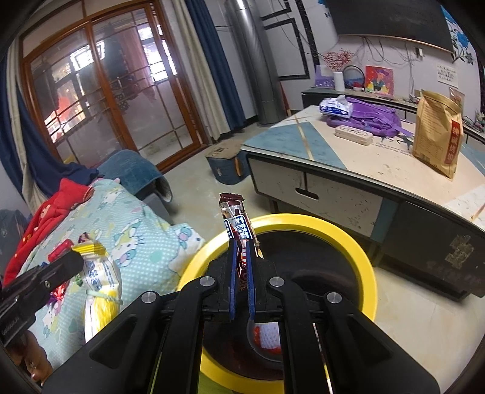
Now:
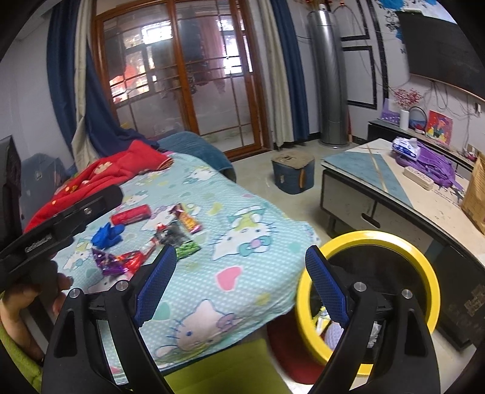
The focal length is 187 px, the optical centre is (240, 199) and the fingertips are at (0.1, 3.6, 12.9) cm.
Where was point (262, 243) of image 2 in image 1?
[127, 257]
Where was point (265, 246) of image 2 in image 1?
[129, 260]
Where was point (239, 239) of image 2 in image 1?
[115, 256]
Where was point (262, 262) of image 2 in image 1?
[125, 275]
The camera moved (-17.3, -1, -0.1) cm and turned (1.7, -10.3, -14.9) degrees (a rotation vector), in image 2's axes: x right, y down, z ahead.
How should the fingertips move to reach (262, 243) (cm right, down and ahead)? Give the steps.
In image 1: (127, 257)
Lens distortion: too large to triangulate
Depth by eye ≈ 25.9 cm
Right of the camera ≈ 3.1 cm
Down from the camera ≈ 6.4 cm
From the fingertips = (right, down, depth) − fingertips = (3.1, 6.4, 25.9) − (0.1, 3.6, 12.9) = (3.0, 2.8, 13.0) cm
If I closed now, would that point be between the fingertips? no
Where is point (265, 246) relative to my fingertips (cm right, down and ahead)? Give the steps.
In image 1: (129, 260)
Lens distortion: too large to triangulate
Depth by eye ≈ 25.2 cm
Right of the camera ≈ 3.5 cm
Down from the camera ≈ 6.7 cm
From the fingertips = (right, down, depth) − fingertips = (3.5, 6.7, 25.2) − (0.1, 3.6, 12.9) = (3.4, 3.1, 12.3) cm
If I closed now, would that point be between the fingertips? no
